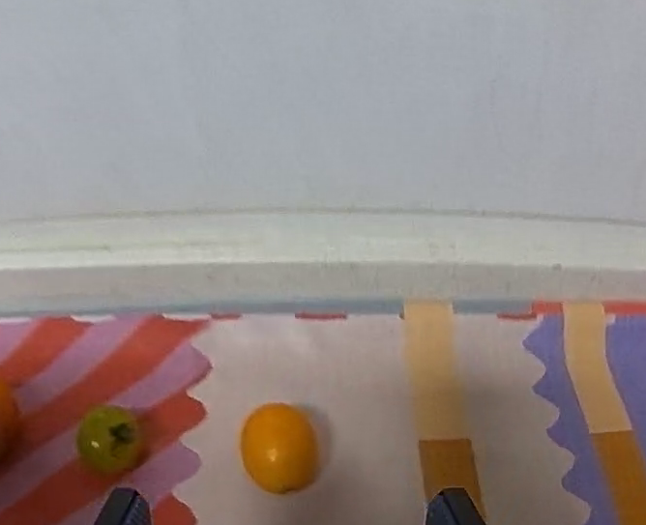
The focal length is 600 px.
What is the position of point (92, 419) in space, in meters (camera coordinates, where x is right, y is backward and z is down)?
(-0.094, -0.225, 0.063)

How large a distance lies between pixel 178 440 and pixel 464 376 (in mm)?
135

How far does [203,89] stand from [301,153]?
0.051m

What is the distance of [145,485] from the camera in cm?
22.6

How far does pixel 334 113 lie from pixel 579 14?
0.114 meters

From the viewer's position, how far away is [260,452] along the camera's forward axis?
21.7 cm

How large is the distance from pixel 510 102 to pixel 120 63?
16.5 centimetres

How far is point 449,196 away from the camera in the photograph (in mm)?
276

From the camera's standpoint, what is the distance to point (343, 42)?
0.229m

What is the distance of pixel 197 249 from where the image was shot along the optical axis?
284mm

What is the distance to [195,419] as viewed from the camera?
254 millimetres

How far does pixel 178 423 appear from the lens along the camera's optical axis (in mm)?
252

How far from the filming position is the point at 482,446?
0.808 feet

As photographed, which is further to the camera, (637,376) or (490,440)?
(637,376)

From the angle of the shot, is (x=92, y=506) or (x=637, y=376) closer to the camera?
(x=92, y=506)

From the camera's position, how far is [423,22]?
224mm

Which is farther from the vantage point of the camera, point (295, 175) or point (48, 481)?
point (295, 175)

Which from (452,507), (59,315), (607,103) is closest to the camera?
(452,507)

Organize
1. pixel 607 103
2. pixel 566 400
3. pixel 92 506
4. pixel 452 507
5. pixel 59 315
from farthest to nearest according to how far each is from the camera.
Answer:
pixel 59 315, pixel 566 400, pixel 607 103, pixel 92 506, pixel 452 507

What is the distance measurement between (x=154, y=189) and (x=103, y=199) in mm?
26

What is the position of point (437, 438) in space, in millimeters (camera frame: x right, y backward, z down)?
(51, -249, 76)

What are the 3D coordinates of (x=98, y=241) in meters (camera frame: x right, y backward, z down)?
(-0.112, -0.284, -0.012)

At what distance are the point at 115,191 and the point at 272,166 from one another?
75 mm
